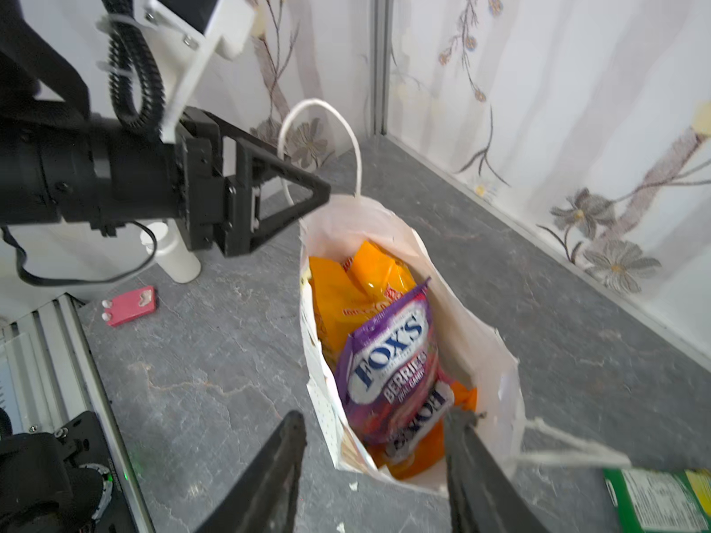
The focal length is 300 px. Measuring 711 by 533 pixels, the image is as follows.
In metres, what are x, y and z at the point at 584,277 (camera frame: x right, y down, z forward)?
(0.432, 0.020, 0.546)

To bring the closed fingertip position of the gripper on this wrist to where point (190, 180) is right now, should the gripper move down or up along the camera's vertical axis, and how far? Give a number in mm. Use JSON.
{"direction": "up", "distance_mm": 92}

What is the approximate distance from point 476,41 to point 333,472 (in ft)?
2.194

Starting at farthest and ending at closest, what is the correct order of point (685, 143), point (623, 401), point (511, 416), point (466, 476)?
point (623, 401), point (685, 143), point (511, 416), point (466, 476)

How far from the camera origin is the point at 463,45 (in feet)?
1.701

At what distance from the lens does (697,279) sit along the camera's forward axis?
429mm

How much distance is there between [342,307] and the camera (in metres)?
0.311

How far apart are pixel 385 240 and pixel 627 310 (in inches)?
18.83

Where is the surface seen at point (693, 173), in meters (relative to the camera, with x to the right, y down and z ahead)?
(0.454, -0.117, 0.374)

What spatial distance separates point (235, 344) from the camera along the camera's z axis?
500mm

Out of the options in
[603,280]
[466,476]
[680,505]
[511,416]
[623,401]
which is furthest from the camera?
[603,280]

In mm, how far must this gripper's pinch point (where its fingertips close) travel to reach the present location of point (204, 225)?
149

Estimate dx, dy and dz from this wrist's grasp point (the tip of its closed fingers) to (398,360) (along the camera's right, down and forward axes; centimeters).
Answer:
(3.5, 3.1, 17.5)

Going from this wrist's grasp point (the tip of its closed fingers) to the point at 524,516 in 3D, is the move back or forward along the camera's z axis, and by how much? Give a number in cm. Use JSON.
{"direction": "back", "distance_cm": 4.3}

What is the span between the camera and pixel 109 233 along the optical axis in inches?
7.68

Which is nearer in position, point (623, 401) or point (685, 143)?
point (685, 143)

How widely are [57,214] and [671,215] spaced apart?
0.675 m

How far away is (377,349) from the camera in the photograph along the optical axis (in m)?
0.266

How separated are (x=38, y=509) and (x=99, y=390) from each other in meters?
0.195

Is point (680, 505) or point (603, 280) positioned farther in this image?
point (603, 280)

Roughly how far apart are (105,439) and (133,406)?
0.043 meters

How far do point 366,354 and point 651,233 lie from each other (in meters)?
0.505

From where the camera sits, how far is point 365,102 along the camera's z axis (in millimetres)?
726

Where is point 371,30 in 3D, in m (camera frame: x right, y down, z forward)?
(0.034, -0.460, 0.611)

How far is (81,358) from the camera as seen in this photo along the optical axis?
49.9 cm

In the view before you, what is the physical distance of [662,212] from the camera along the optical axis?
0.422 metres

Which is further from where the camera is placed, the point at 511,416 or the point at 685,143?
the point at 685,143
